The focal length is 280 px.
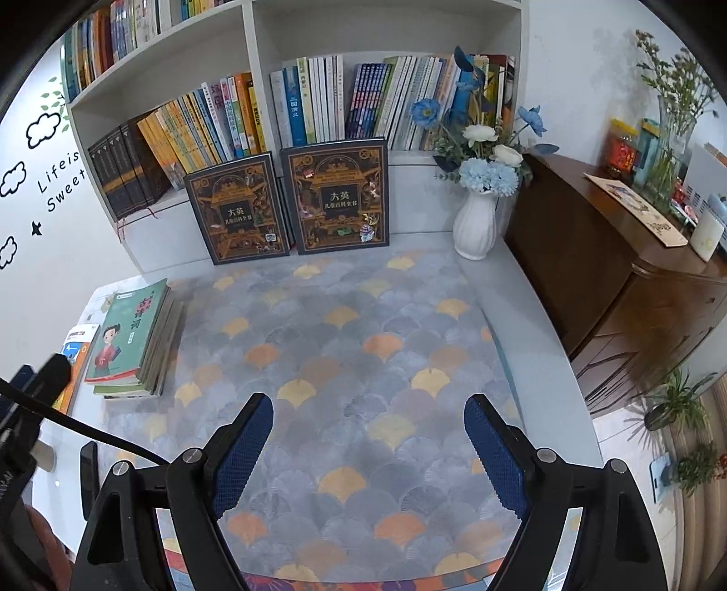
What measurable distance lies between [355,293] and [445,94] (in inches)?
17.64

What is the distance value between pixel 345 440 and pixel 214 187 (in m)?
0.52

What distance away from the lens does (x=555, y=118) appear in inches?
14.22

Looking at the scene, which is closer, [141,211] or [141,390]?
[141,390]

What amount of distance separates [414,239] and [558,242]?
0.31 meters

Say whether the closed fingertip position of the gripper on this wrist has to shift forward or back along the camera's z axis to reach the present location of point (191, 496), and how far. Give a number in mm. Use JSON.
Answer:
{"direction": "back", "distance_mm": 78}

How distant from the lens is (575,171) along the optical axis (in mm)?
366

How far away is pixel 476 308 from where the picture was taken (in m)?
0.46

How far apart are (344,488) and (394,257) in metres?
0.44

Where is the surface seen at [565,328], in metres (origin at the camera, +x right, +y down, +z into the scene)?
(0.353, 0.011, 0.406)

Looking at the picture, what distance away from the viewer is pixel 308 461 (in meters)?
0.32

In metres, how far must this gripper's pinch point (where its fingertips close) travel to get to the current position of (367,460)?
0.23

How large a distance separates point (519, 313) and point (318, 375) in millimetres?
366

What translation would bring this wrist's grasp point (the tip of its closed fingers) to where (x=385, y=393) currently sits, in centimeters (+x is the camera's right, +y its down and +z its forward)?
(2.4, 6.1, 24.4)

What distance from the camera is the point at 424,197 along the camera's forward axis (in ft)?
1.80

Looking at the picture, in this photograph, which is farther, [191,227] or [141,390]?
[191,227]

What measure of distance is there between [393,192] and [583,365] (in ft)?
1.72

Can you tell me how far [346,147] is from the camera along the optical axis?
43.1 centimetres

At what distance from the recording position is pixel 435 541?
0.24m

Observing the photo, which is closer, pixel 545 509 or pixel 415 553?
pixel 545 509

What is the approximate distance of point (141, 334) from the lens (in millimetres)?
377

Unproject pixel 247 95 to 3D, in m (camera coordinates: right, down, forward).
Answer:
(-0.238, -0.451, 0.381)

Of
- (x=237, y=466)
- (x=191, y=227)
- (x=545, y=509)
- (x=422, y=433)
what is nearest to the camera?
(x=545, y=509)

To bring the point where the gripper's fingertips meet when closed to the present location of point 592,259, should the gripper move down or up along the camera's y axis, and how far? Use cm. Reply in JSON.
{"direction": "up", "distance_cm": 13.1}

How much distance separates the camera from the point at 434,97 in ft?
1.34

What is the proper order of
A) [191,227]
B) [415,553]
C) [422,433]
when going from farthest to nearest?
[191,227] > [422,433] > [415,553]

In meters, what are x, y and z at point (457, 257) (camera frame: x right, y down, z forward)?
(0.192, -0.136, 0.561)
